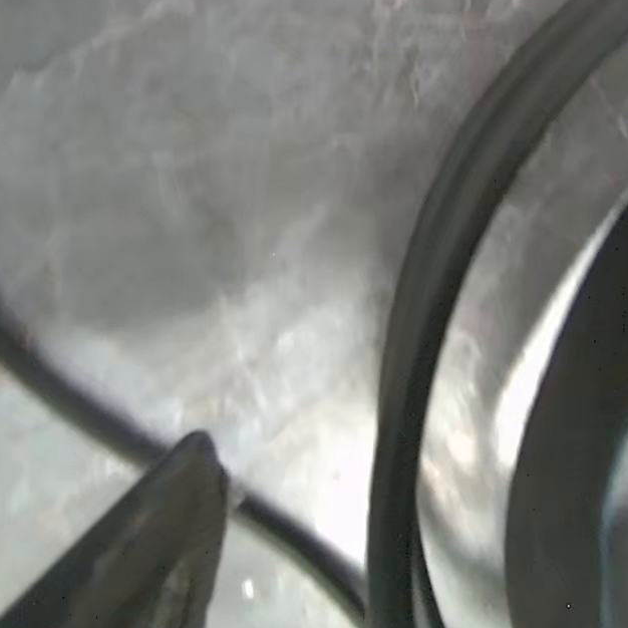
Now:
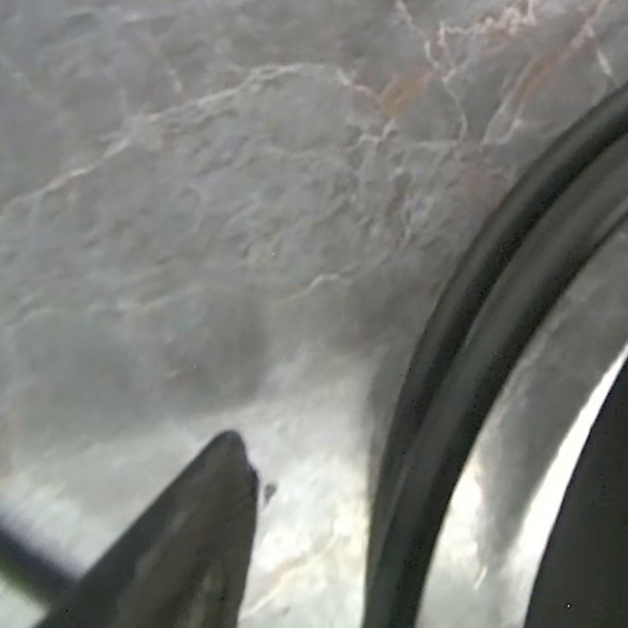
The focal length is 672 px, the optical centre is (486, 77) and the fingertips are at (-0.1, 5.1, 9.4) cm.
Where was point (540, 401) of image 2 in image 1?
[534, 260]
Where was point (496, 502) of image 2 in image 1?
[493, 350]
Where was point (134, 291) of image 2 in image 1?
[167, 146]
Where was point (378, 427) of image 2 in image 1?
[388, 281]
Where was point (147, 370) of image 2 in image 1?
[179, 220]
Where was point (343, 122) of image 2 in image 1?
out of view
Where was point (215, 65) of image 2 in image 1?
out of view
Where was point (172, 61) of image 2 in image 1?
out of view
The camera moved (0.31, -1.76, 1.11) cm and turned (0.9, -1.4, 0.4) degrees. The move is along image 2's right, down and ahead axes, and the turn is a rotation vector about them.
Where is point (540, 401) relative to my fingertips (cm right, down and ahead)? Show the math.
Match in image 1: (534, 260)
Lens distortion: small
With the camera's turn undone = (534, 260) rotated by (-0.9, 1.4, -0.4) degrees = (552, 271)
Shift in y = 271 - 401 = -130 px
Pixels from centre = 271 - 77 = 194 px
Depth = (focal length · move down - pixels from centre · move ahead) / shift = (672 · (-1.76) - 194 · 1.11) / (-130) = (-1182.72 - 215.34) / (-130) = -1398.06 / (-130) = 10.8 cm
Right of the camera ≈ 0.9 cm
Down from the camera ≈ 4.9 cm
Offset = (right, down, depth) - fingertips = (0.9, 4.9, 10.8) - (-0.1, 5.1, 9.4) = (1.0, -0.2, 1.4) cm
Between the fingers? maybe
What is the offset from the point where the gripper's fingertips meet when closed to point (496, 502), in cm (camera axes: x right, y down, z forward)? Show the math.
Match in image 1: (493, 350)
Lens distortion: small
With the camera's turn undone = (493, 350) rotated by (-0.9, 1.4, -0.4) degrees = (511, 362)
Shift in y = 362 - 502 = -140 px
Pixels from centre = 362 - 77 = 285 px
Depth = (focal length · move down - pixels from centre · move ahead) / shift = (672 · (-1.76) - 285 · 1.11) / (-140) = (-1182.72 - 316.35) / (-140) = -1499.07 / (-140) = 10.7 cm
Right of the camera ≈ 0.1 cm
Down from the camera ≈ 6.3 cm
Offset = (right, down, depth) - fingertips = (0.1, 6.3, 10.7) - (-0.1, 5.1, 9.4) = (0.2, 1.2, 1.3) cm
Between the fingers? maybe
